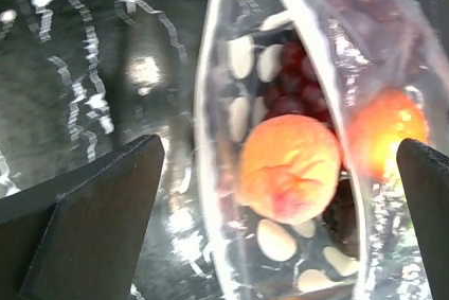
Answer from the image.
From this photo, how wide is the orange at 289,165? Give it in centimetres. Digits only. 6.0
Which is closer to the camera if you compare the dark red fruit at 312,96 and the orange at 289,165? orange
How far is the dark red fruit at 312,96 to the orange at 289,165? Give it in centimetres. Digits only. 5.8
